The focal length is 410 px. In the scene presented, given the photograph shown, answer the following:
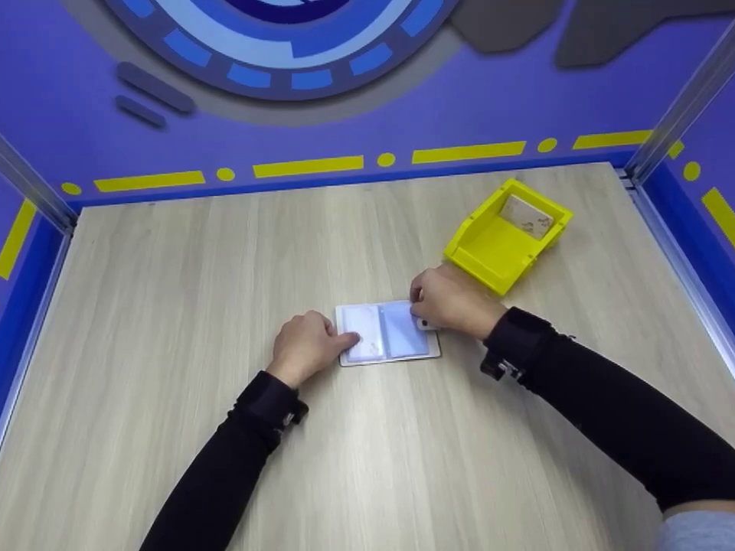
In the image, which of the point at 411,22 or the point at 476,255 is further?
the point at 476,255

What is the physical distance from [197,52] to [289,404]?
0.523m

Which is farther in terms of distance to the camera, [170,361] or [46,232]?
[46,232]

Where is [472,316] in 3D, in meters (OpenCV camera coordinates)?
(0.133, 0.053, 0.536)

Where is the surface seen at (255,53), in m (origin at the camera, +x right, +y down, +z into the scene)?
(-0.169, -0.336, 0.592)

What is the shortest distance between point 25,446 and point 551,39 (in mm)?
1010

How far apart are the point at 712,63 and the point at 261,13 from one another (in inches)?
28.08

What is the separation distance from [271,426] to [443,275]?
0.314 metres

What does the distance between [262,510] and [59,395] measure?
0.381m

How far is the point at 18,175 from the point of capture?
69.8cm

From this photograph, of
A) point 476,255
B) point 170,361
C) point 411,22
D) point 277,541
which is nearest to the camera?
point 277,541

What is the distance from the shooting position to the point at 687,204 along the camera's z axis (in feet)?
2.644

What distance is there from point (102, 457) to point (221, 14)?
662 mm

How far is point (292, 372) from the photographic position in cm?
52.7

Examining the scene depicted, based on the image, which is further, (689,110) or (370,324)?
(689,110)

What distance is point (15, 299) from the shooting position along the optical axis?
2.267 ft

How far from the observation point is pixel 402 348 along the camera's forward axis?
0.658m

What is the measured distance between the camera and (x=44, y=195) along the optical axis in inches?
29.60

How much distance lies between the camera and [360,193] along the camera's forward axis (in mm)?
831

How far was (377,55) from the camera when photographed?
622 millimetres

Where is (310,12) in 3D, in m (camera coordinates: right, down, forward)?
(-0.079, -0.369, 0.555)

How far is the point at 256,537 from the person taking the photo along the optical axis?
529 mm

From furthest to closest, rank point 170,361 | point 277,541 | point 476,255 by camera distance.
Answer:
point 476,255, point 170,361, point 277,541
